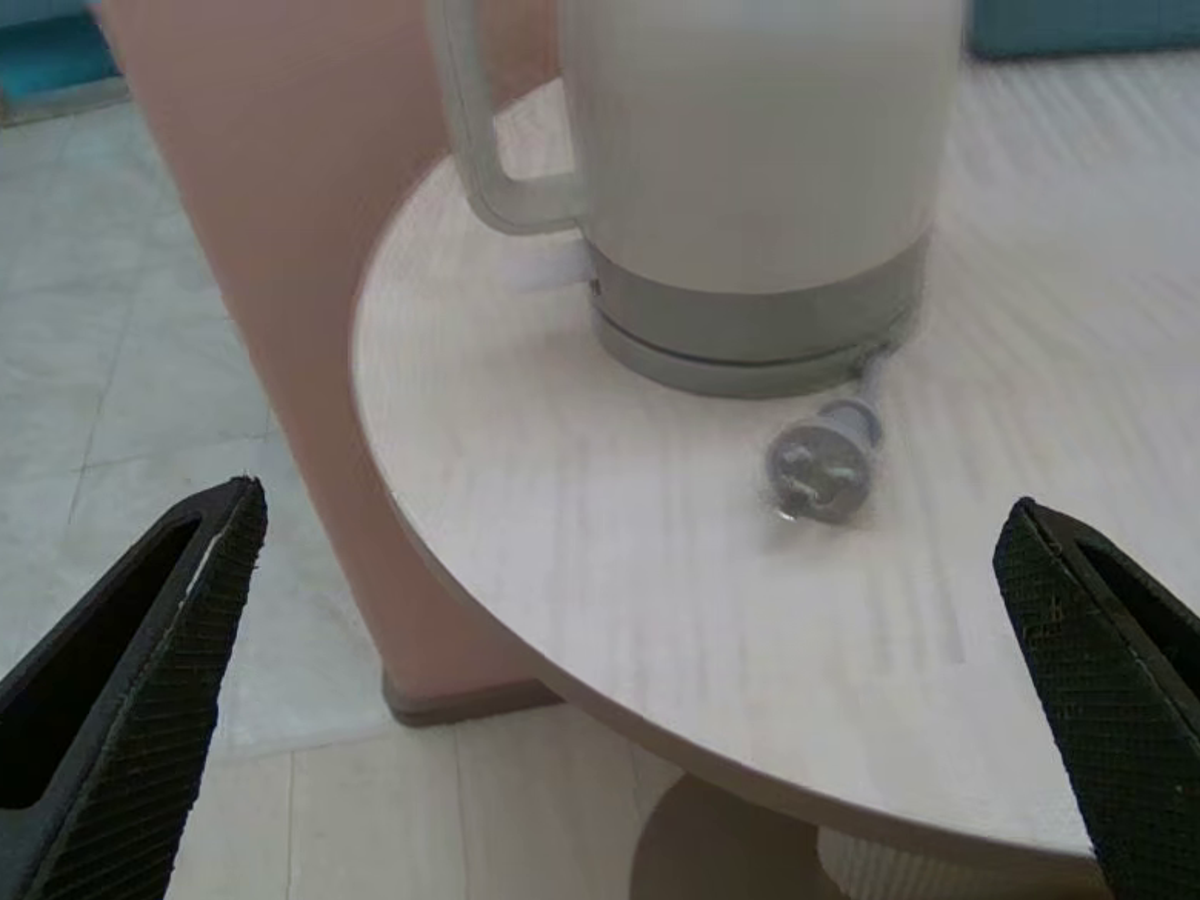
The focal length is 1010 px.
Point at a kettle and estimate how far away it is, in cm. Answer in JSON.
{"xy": [753, 170], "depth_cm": 32.5}
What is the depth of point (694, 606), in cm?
33.5
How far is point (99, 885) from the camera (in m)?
0.081
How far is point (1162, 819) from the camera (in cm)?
9.0
